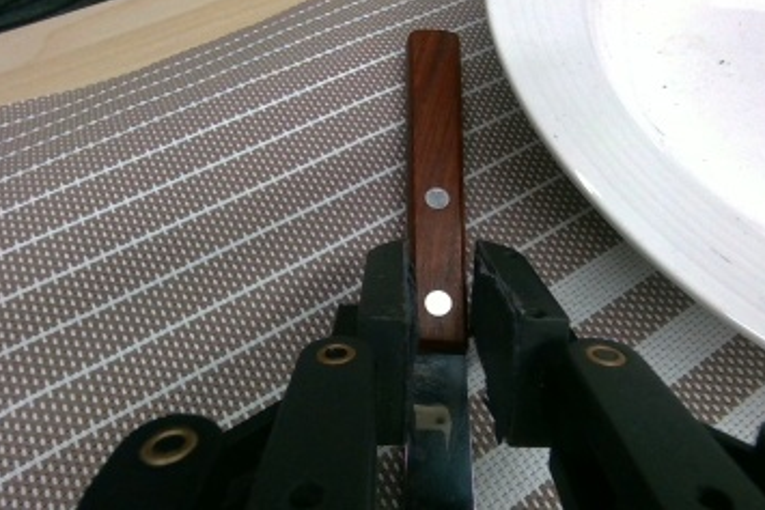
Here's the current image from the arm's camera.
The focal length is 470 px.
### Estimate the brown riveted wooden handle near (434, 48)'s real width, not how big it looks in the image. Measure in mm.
11 mm

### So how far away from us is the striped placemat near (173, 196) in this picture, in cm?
12.3 cm

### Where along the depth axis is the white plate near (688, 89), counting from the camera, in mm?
137 mm

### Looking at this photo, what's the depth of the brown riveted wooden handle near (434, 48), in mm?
123 mm

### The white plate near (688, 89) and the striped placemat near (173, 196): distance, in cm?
14.9 cm

